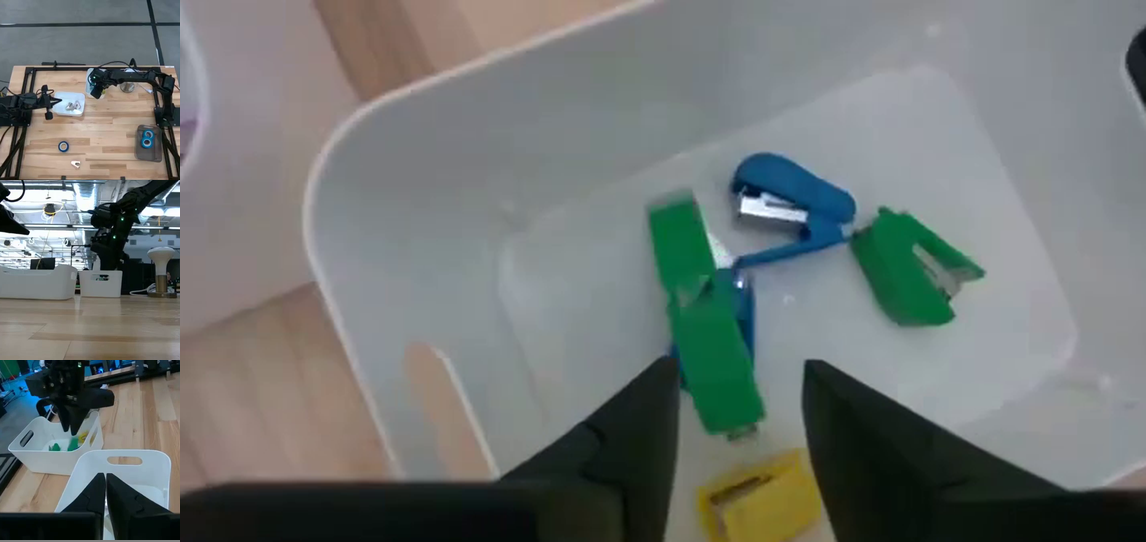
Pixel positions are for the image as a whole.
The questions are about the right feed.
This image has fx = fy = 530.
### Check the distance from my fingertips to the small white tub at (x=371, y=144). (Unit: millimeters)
Around 86 millimeters to the small white tub at (x=371, y=144).

